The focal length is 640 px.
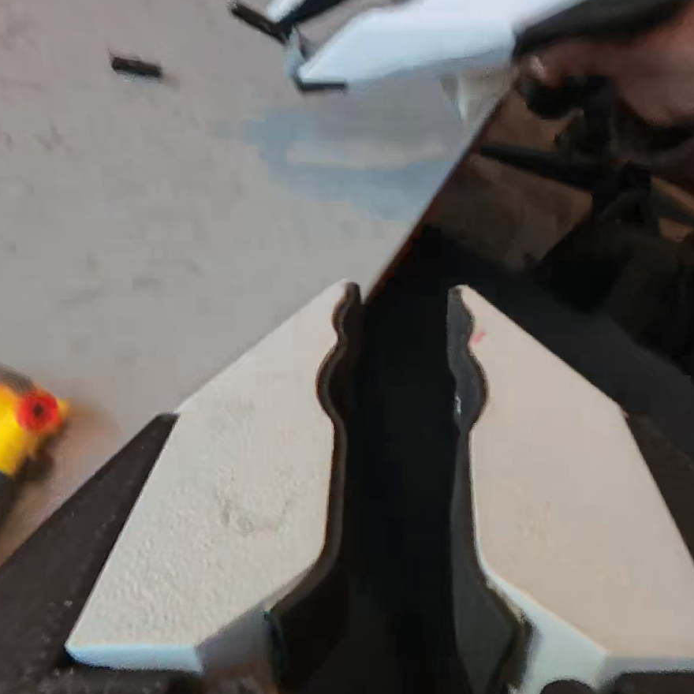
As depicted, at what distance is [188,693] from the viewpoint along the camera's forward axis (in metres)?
0.064

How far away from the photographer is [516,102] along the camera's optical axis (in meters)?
1.520

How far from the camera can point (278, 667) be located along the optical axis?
0.235 ft

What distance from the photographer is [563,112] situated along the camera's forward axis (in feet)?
0.920

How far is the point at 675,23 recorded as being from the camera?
0.207 meters

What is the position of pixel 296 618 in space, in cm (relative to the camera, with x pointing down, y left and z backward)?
(3.0, 0.5, -7.0)

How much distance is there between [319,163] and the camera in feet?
0.745

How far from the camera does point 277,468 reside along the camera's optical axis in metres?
0.086

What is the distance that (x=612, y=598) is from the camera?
66mm

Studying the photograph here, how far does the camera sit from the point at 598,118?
42.30 inches

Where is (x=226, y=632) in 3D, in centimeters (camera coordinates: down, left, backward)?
(2.9, 1.2, -6.7)
